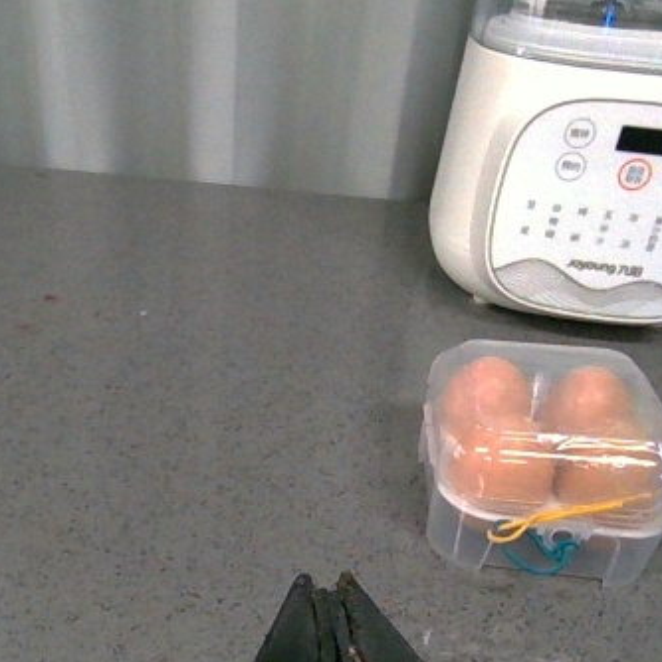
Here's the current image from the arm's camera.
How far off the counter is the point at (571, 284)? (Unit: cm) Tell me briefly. Its height is 3.9 centimeters.
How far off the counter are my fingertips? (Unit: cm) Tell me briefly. The tips are 16.0 centimeters up.
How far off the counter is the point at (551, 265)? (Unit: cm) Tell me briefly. It's 5.0 centimeters up.
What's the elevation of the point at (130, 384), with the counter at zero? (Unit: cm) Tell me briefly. It's 0.0 centimeters up.
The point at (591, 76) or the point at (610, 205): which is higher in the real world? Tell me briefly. The point at (591, 76) is higher.
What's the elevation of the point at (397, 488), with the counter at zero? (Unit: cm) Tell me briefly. Its height is 0.0 centimeters.
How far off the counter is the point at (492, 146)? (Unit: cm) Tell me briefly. Its height is 11.4 centimeters.
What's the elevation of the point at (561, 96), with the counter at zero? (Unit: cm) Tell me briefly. It's 14.9 centimeters up.
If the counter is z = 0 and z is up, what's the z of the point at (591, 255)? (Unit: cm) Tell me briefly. Its height is 6.0 centimeters.
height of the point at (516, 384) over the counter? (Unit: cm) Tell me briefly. It's 6.0 centimeters up.
